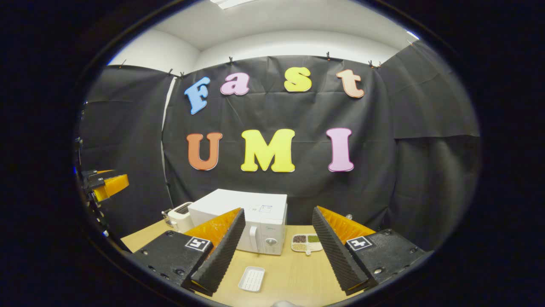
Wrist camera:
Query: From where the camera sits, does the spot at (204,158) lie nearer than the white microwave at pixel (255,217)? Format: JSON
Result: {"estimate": false}
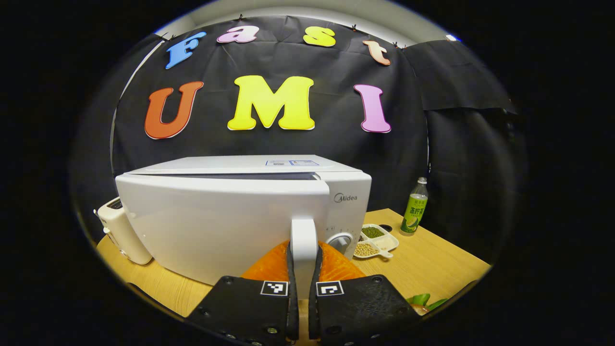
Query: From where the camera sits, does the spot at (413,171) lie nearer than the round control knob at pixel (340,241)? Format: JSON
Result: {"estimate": false}
